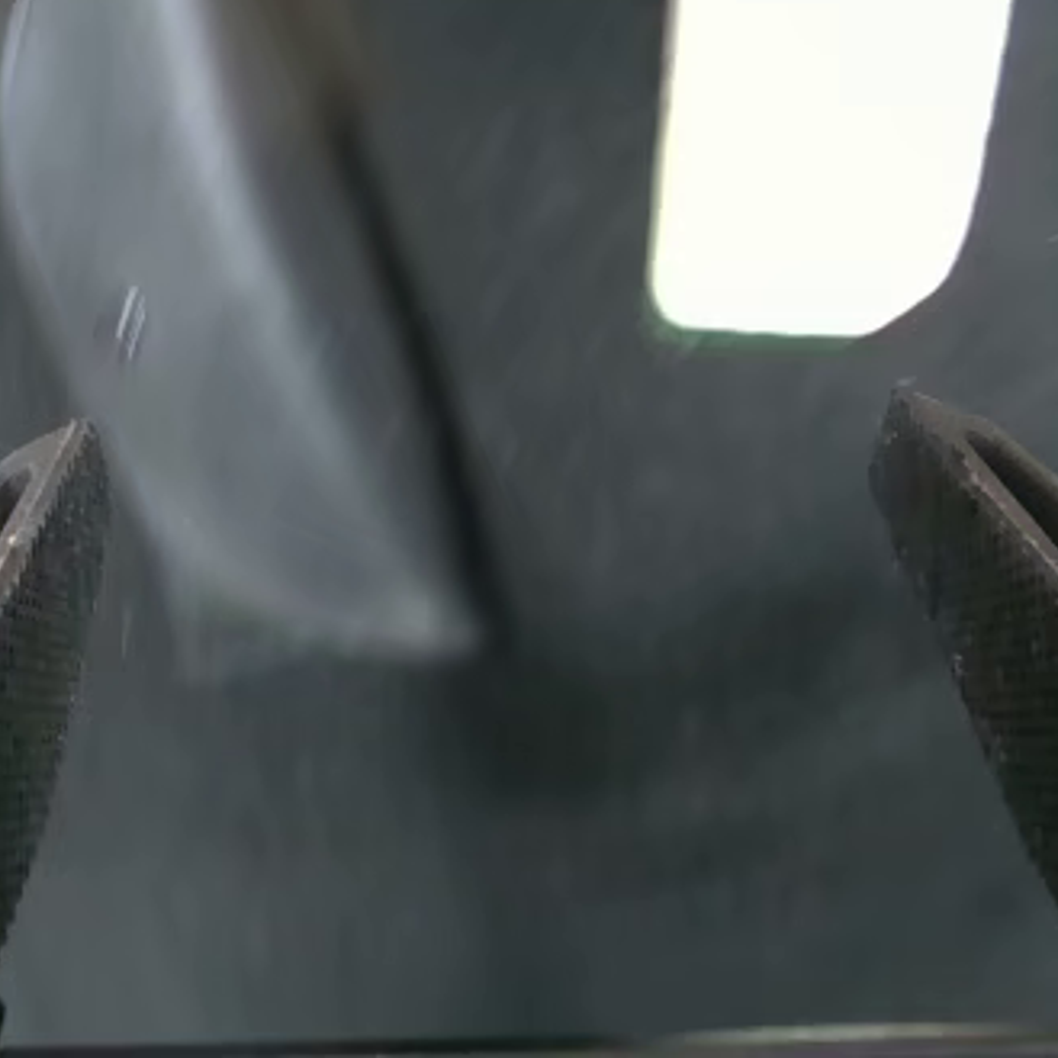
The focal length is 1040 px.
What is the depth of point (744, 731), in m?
0.261
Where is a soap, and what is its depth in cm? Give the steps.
Location: (834, 110)
Edges: (659, 103), (989, 129)
Size in pixels = √((989 - 659)² + (129 - 103)²) = 331 px
True size ≈ 7.6 cm
Distance from the camera = focal length · true size / size in pixels = 1040 · 7.6 / 331 = 23.9 cm
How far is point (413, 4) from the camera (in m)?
0.223
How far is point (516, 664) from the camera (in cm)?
25.4
